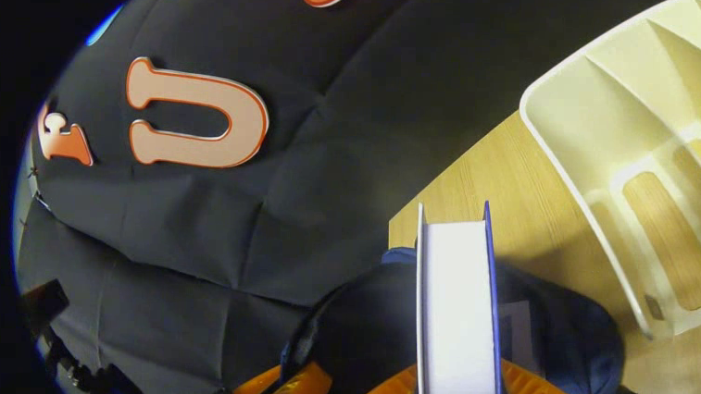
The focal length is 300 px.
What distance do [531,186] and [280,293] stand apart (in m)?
0.639

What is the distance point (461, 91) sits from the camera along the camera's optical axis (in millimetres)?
445

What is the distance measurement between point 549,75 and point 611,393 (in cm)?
35.9

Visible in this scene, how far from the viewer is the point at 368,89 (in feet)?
1.477

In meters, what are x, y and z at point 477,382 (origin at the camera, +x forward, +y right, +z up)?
(0.084, 0.043, -0.080)

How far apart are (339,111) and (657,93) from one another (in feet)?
1.499

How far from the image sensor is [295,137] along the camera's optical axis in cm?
53.3

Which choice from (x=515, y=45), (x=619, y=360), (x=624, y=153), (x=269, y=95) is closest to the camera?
(x=619, y=360)

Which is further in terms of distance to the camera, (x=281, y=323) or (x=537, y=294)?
(x=281, y=323)

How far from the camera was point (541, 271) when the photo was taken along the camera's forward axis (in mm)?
332

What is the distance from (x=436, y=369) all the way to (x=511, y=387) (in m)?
0.033

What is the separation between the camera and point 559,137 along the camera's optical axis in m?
0.223

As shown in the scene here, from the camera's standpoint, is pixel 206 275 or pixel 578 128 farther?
pixel 206 275

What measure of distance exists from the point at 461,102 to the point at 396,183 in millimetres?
252

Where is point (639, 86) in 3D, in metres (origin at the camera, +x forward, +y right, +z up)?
(0.162, 0.251, 0.141)

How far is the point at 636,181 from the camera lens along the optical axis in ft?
0.750

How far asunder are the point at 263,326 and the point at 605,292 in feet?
2.511

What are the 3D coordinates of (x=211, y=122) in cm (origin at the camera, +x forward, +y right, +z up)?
(49.5, -26.9, 16.0)

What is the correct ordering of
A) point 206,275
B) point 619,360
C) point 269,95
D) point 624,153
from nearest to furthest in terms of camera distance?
point 619,360
point 624,153
point 269,95
point 206,275

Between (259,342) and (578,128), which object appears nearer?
(578,128)

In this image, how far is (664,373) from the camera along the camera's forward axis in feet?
0.370

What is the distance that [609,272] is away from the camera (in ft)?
0.773

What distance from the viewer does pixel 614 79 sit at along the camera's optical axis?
6.43 inches
